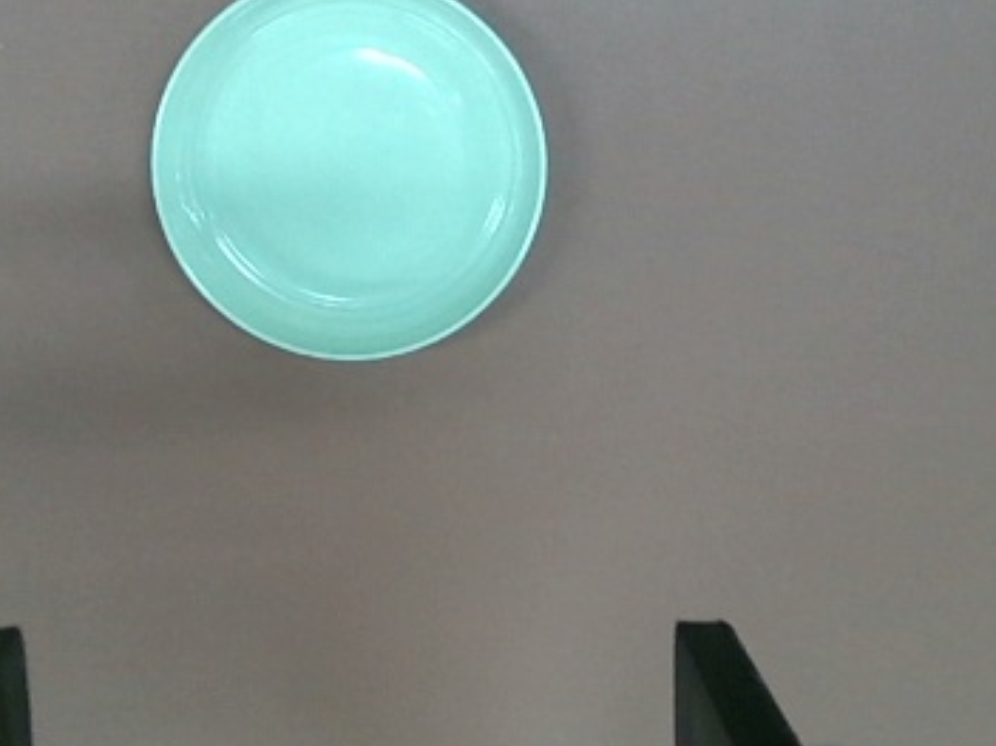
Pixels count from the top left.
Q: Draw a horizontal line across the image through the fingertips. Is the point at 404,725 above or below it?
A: below
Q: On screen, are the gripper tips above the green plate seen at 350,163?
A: no
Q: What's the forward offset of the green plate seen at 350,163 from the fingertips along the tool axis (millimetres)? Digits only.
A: 417
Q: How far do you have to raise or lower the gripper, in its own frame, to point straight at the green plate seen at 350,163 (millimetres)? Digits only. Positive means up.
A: 55
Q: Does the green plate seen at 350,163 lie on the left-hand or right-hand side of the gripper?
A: left
